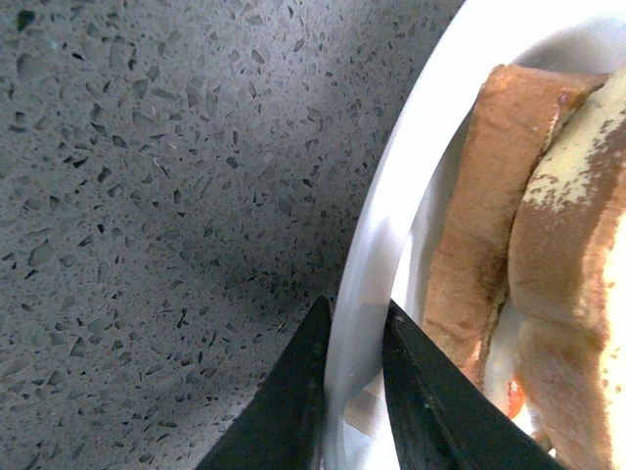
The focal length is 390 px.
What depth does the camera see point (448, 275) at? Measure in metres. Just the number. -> 0.108
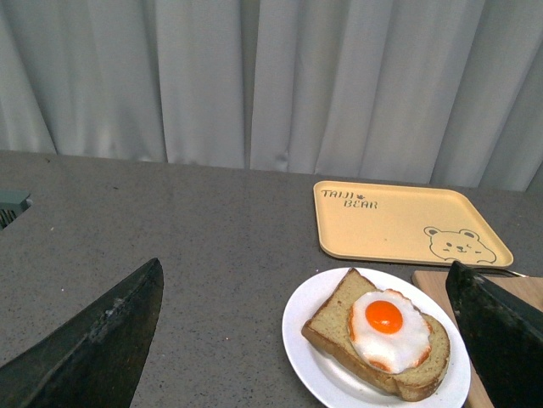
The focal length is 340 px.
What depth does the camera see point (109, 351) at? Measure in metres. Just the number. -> 0.071
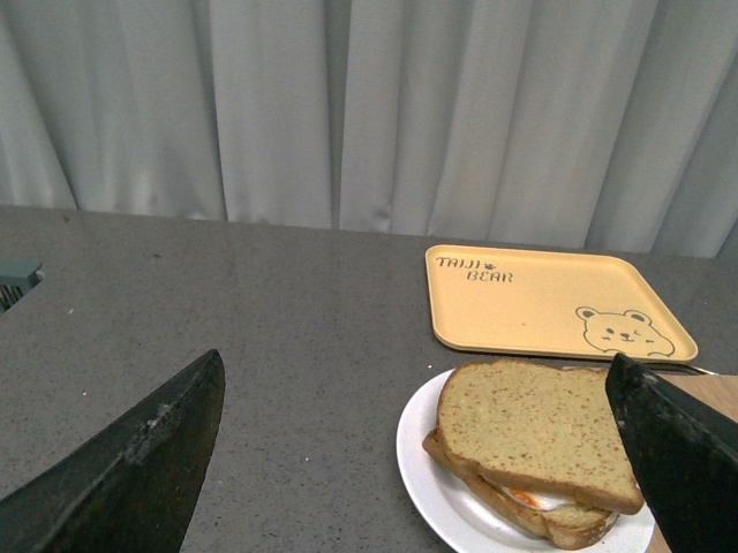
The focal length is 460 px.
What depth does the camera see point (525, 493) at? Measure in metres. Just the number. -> 0.327
